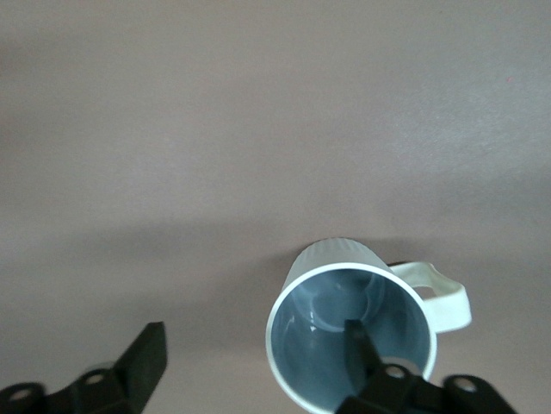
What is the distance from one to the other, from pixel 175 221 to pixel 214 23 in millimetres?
152

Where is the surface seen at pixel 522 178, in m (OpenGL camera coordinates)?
(0.174, 0.021, -0.234)

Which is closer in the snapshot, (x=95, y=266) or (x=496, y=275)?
(x=496, y=275)

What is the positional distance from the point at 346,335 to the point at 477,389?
0.054 metres

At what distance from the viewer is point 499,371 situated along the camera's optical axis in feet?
0.808

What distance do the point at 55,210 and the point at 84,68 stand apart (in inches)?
4.59

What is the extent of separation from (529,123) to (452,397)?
8.59 inches

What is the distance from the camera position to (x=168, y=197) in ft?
0.856

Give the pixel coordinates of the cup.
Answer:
(326, 258)

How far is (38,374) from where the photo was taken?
28.7 cm

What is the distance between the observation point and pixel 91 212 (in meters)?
0.268

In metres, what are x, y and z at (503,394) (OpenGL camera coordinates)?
(0.168, -0.139, -0.246)

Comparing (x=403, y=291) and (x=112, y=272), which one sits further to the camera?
(x=112, y=272)

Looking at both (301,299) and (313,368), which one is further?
(301,299)

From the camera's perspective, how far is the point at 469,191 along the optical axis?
23.9 cm

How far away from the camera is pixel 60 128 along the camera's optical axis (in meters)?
0.265

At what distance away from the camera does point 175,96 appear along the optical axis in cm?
25.4

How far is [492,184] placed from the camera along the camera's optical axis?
237 millimetres
